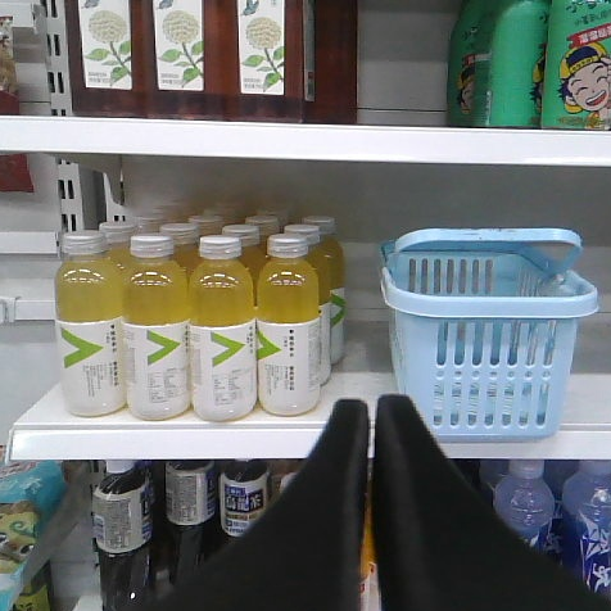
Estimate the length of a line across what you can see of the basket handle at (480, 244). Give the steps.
Actual span ≈ 17.4 cm
Opposite edges: (402, 237), (579, 253)
Span in the image = √((579 - 402)² + (253 - 237)²) = 178 px
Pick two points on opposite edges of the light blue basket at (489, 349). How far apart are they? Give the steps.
Actual span ≈ 20.2 cm
Opposite edges: (489, 229), (489, 439)
Span in the image = 439 - 229 = 210 px
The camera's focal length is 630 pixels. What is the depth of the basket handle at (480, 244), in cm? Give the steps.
Depth = focal length · actual span / span in the image = 630 · 17.4 / 178 = 61.6 cm
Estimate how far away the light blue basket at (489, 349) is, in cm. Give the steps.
Depth = focal length · actual span / span in the image = 630 · 20.2 / 210 = 60.6 cm
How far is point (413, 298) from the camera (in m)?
0.550
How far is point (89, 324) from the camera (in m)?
0.615
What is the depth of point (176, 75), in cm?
58.2
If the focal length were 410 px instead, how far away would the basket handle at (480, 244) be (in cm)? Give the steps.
Depth = focal length · actual span / span in the image = 410 · 17.4 / 178 = 40.1 cm
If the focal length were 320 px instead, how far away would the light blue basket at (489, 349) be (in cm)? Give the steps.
Depth = focal length · actual span / span in the image = 320 · 20.2 / 210 = 30.8 cm
